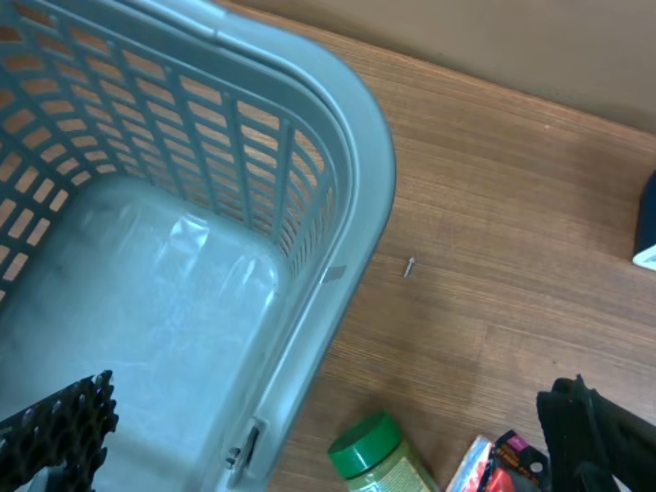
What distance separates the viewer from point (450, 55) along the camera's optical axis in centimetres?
51.7

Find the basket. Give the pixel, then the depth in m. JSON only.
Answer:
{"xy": [353, 163], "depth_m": 0.190}

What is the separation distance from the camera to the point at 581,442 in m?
0.08

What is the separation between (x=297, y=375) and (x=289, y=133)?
13.4 centimetres

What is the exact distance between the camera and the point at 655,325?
1.549 feet

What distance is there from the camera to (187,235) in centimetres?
43.2

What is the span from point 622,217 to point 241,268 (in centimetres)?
42.6

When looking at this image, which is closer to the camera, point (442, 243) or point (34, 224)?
point (34, 224)

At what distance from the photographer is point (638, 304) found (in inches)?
18.76

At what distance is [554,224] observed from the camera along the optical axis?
0.49 m

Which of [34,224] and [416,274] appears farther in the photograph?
[416,274]

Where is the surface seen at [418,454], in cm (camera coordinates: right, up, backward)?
(8.7, -20.1, -42.5)

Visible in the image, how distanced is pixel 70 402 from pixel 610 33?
528 mm

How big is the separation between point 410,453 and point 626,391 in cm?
25.2

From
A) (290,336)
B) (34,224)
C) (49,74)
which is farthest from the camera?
(34,224)

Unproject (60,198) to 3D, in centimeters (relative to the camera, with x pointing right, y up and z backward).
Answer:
(-25.0, 4.4, -41.1)

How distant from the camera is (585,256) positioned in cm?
48.6

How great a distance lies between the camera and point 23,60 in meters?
0.29
